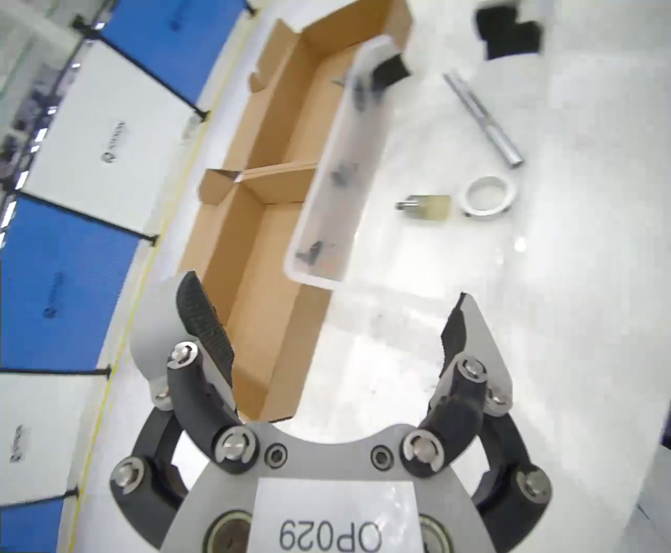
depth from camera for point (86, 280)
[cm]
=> 216.2 cm.
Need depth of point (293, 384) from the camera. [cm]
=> 30.2 cm.
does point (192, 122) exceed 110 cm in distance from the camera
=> Yes.
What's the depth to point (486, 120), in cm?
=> 27.9 cm.
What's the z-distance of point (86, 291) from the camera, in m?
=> 2.170 m.
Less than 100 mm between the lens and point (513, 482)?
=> Yes.
